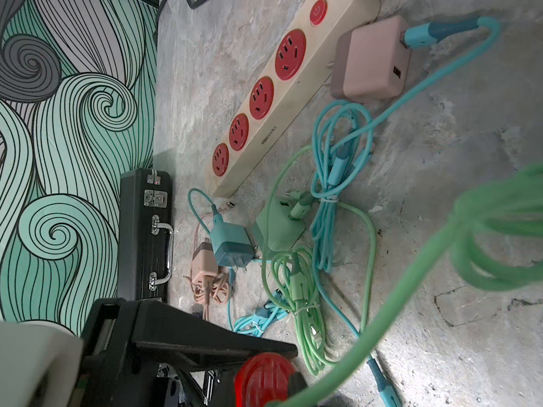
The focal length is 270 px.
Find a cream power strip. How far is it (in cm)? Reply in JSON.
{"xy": [265, 103], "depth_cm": 25.8}
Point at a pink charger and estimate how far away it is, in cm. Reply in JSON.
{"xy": [369, 61], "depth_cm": 18.0}
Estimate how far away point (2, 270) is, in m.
0.55
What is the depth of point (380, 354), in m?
0.20
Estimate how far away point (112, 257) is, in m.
0.67
